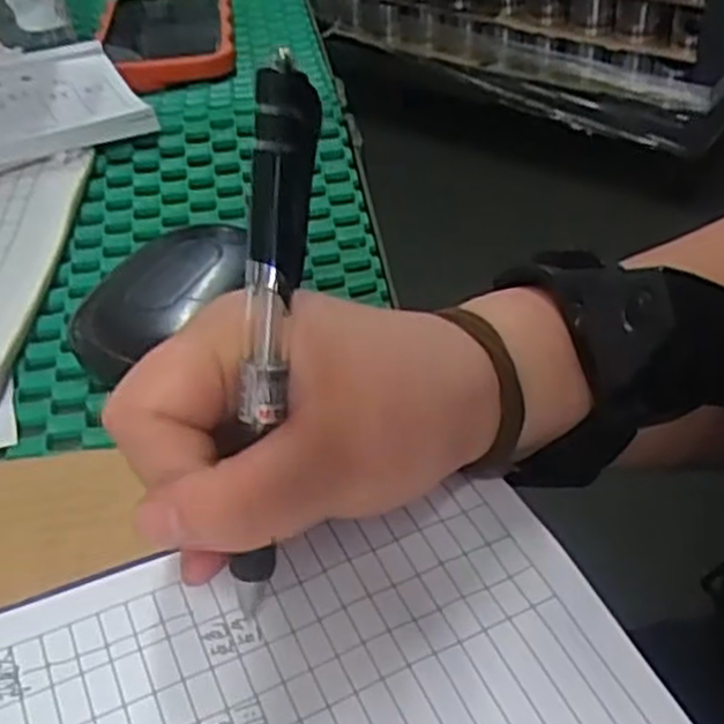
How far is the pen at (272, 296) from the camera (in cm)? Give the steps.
Opposite edges: (293, 59), (254, 590)
Physical span across the view ≈ 13.1 cm
Span in the image = √((293 − 254)² + (590 − 59)²) = 532 px
Focal length ≈ 850 px
Depth = focal length × physical span ÷ span in the image = 850 × 13.1 ÷ 532 = 20.9 cm
